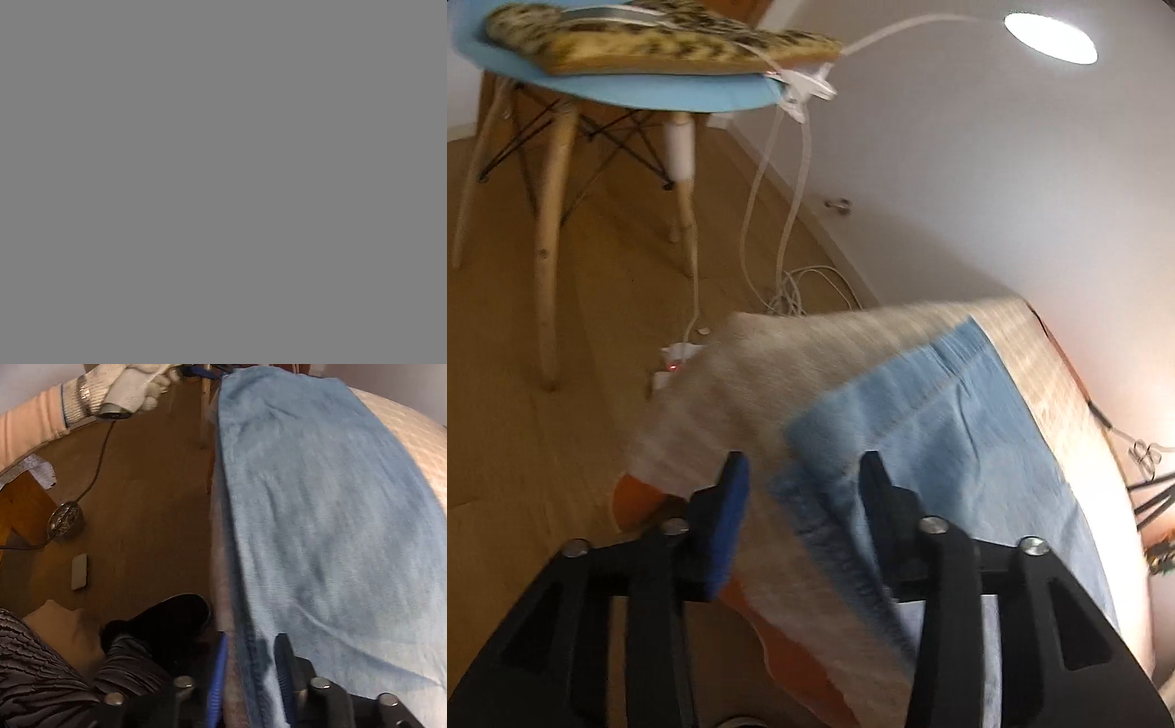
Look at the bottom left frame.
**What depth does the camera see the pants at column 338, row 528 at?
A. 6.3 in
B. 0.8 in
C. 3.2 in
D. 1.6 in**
A

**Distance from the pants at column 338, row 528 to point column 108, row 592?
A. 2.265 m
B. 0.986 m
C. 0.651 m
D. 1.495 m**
C

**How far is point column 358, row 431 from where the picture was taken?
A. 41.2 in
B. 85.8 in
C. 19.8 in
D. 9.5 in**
D

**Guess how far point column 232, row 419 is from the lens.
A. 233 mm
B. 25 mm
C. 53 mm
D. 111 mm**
A

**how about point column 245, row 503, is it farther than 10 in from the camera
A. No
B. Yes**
A

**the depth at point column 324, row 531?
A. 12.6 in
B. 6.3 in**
B

